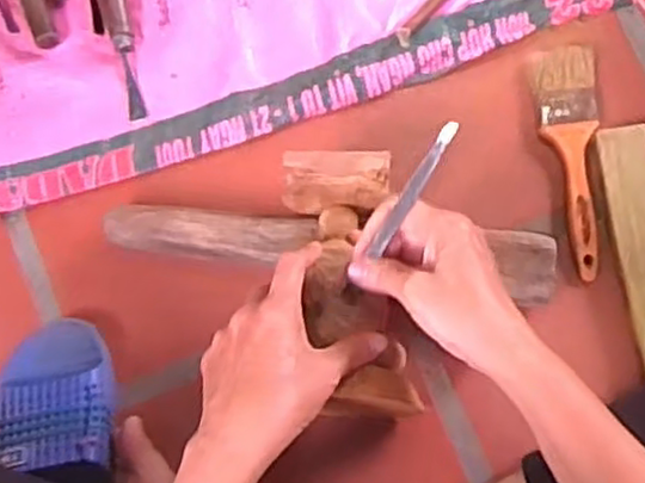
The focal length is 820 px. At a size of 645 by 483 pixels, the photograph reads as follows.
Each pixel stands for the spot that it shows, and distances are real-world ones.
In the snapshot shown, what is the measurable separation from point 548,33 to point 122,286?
391 mm

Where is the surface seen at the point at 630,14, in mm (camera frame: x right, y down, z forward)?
(242, -178, 653)

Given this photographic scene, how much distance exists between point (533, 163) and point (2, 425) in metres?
0.436

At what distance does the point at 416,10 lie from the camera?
66.2cm

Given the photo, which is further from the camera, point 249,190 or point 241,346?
point 249,190

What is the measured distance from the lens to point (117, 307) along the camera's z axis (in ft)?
2.172

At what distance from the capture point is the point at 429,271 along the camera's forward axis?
49.1 cm

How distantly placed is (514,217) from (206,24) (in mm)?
290

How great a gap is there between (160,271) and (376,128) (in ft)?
0.680

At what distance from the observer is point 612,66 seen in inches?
25.36

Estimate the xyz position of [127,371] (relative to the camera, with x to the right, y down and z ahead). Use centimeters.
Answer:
(-15.9, 10.7, 67.4)

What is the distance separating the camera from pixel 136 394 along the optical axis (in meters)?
0.623

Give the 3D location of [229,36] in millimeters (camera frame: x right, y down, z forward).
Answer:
(-74, -164, 677)

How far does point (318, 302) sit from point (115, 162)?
0.723 ft

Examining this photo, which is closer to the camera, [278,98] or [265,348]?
[265,348]

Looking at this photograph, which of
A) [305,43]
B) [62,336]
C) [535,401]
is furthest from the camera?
[305,43]

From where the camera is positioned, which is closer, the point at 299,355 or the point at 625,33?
the point at 299,355

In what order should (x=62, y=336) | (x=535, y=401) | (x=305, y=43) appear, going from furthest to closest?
1. (x=305, y=43)
2. (x=62, y=336)
3. (x=535, y=401)

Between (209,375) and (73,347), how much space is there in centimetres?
16.0

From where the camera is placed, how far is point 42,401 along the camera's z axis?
58.6cm

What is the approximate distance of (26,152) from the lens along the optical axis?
658 millimetres

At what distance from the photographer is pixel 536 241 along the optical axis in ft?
1.940

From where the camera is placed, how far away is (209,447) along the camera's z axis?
450mm
